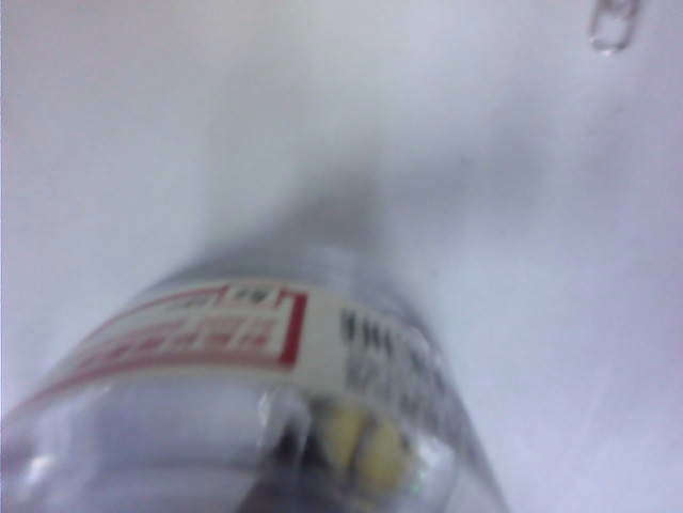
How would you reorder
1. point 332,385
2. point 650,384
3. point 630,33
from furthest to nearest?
1. point 650,384
2. point 630,33
3. point 332,385

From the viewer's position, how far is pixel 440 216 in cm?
10.2

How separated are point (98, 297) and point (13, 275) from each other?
0.060ft

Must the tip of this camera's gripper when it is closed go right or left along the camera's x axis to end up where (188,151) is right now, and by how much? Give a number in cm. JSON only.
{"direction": "left", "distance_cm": 2.3}

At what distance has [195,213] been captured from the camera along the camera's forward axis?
0.101 m

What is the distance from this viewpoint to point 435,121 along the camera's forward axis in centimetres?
9.6

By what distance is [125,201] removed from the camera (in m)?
0.101

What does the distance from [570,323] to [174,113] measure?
0.314 feet

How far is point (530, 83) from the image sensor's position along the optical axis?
0.094 m

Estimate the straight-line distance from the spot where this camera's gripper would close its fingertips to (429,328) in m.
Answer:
0.037

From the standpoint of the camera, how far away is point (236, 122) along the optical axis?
3.76 inches

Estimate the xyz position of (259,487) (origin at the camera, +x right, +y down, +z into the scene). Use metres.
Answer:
(-0.013, 0.035, 0.074)

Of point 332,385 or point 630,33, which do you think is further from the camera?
point 630,33

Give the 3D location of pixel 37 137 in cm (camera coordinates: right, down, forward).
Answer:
(-6.1, -2.3, 9.6)

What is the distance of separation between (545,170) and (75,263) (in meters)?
0.101

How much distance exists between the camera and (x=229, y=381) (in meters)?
0.064

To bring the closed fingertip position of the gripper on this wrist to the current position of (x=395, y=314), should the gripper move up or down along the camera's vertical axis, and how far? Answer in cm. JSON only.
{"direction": "up", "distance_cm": 2.4}

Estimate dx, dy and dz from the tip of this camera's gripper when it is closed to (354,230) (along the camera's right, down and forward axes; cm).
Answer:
(1.0, -4.2, 0.7)

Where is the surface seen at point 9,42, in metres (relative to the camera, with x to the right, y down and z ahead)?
(-0.063, -0.040, 0.090)

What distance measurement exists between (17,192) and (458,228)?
0.300 ft

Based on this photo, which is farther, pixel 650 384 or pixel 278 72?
pixel 650 384

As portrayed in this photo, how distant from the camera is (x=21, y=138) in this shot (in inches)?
3.79

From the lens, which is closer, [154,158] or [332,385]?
[332,385]

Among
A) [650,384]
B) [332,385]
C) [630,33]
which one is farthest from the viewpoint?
[650,384]

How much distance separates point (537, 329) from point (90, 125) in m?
0.104

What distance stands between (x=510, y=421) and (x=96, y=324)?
0.100 metres

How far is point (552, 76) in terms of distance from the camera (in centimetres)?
9.3
